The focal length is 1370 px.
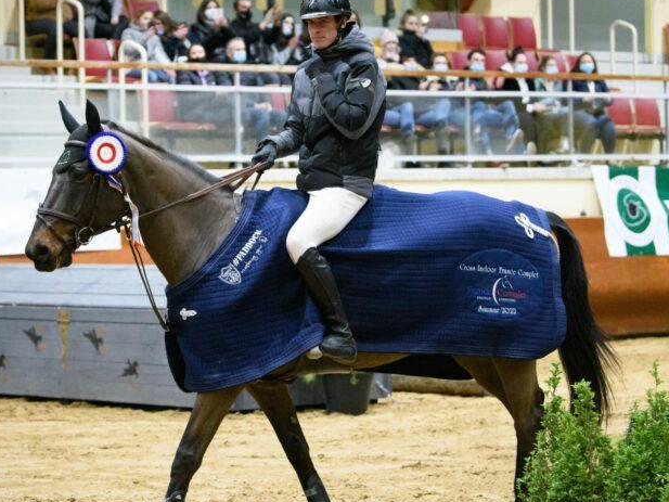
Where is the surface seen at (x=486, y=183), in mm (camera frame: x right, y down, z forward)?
(1540, -682, 13930)

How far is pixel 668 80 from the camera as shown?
15618 mm

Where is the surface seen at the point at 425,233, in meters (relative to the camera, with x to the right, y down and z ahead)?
(0.42, -0.08, 6.26)

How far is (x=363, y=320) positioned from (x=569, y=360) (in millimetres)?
1169

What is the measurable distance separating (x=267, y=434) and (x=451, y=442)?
1.31 m

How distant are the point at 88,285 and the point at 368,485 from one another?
4.24 meters

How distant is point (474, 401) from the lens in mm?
11055

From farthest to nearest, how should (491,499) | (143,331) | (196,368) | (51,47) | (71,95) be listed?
1. (51,47)
2. (71,95)
3. (143,331)
4. (491,499)
5. (196,368)

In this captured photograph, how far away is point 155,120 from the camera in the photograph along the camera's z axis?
12223 millimetres

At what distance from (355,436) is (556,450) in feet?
14.6

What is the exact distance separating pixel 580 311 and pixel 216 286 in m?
1.92

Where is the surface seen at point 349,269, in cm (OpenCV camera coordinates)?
(7, 8, 610)

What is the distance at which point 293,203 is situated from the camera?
6.14 m

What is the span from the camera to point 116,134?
19.5ft

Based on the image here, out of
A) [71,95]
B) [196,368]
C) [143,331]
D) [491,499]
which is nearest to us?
[196,368]

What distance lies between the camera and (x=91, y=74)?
13517 millimetres

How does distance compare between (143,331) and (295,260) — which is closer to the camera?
(295,260)

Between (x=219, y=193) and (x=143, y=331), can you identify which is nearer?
(x=219, y=193)

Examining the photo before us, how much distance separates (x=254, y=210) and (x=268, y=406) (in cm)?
90

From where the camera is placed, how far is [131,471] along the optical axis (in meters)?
8.13

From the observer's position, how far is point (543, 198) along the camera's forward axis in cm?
1430

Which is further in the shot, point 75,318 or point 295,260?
point 75,318

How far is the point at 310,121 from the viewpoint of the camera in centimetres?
612
